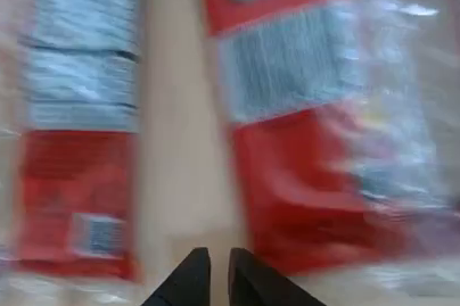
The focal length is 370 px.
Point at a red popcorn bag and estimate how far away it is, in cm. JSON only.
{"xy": [81, 41], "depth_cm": 12.9}
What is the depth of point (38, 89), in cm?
13.0
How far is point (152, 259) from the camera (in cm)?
12.3
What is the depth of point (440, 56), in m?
0.100
